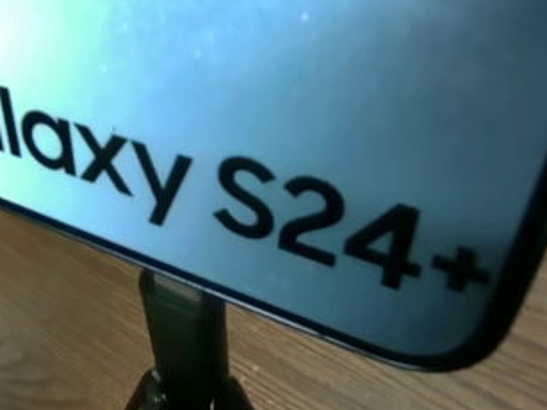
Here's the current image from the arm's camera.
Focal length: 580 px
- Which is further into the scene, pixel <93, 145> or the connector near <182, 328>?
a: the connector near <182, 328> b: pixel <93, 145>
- a
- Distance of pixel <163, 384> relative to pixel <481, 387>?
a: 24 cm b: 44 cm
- a
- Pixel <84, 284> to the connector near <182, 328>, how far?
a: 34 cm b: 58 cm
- a
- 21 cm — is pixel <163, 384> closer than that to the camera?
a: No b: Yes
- b
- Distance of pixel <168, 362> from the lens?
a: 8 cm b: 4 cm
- a
